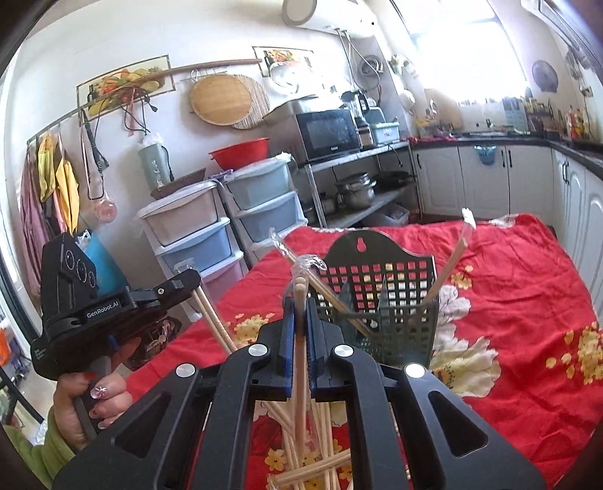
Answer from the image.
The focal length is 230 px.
Prompt: i need the depth for the spot at (112, 244)
Response: 86.5cm

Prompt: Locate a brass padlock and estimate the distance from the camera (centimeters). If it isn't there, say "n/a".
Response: n/a

Prompt: What's the distance to the black utensil basket from the camera position? If it isn't there, say "n/a".
Response: 22.9cm

